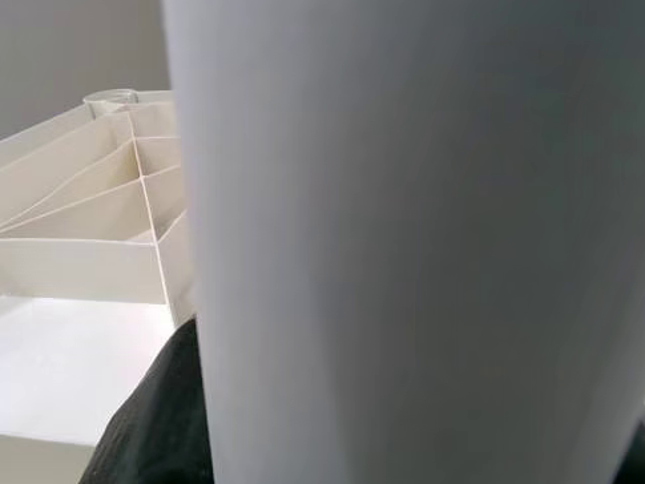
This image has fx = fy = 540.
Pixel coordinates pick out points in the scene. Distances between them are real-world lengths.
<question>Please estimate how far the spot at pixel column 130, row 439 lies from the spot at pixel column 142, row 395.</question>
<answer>7 mm</answer>
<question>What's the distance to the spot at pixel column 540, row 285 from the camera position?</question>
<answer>54 mm</answer>
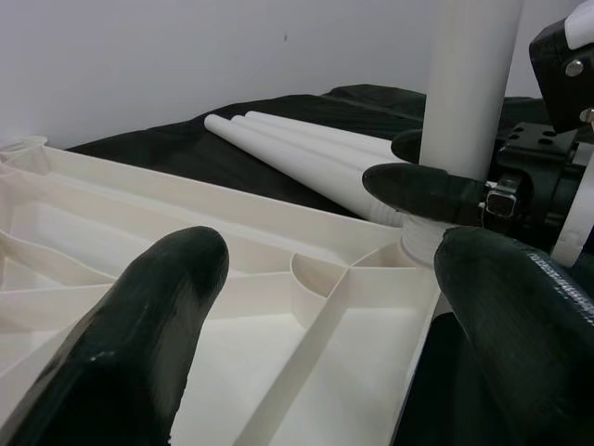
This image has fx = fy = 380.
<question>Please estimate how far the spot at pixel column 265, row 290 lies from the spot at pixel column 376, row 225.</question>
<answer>82 mm</answer>
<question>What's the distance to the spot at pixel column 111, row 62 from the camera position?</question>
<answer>470 mm</answer>
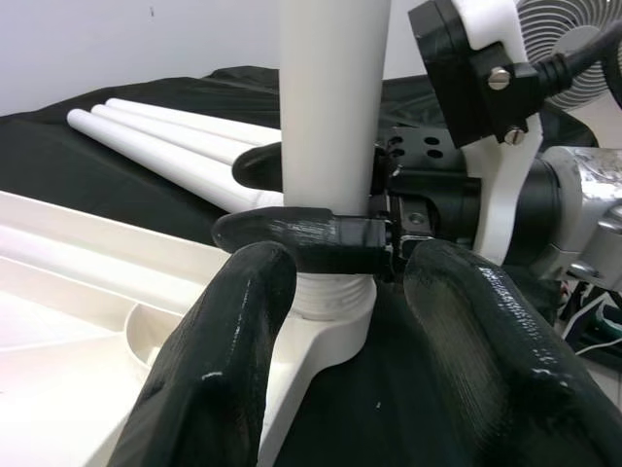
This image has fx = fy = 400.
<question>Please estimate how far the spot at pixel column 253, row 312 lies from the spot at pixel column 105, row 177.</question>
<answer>332 mm</answer>
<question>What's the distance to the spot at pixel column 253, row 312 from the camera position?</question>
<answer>68 mm</answer>
